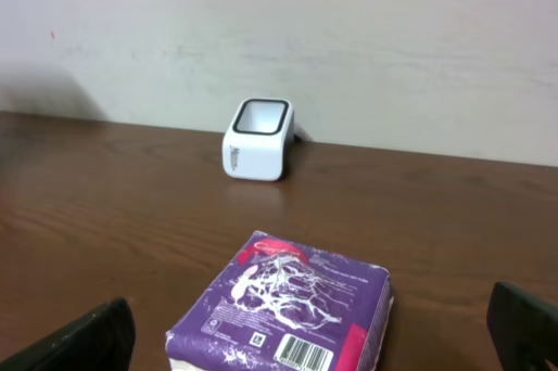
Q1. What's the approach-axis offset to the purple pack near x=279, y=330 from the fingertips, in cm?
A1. 9.2

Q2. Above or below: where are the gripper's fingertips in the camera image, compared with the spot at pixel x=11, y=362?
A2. above

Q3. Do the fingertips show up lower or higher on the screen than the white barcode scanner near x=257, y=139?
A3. lower

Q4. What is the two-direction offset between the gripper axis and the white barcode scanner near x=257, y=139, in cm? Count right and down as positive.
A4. [-6.1, 5.7]

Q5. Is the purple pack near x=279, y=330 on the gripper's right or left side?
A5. left

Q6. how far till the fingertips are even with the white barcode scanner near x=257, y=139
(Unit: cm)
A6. 38.2

